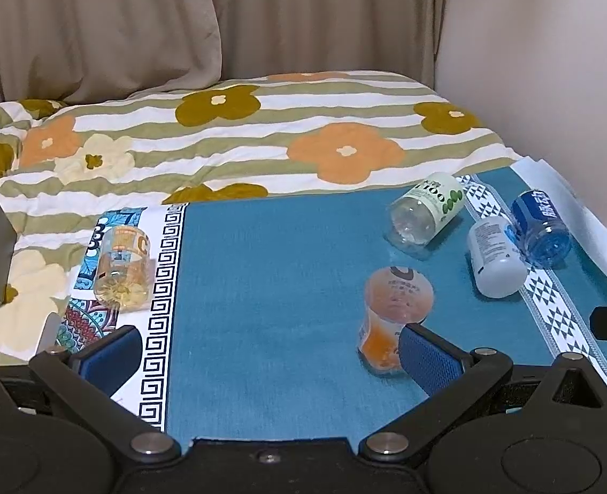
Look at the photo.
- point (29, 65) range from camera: 115.6 cm
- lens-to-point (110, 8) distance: 109.9 cm
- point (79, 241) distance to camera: 74.4 cm
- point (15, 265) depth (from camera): 69.3 cm
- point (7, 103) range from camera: 114.9 cm
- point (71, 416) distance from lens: 6.6 cm
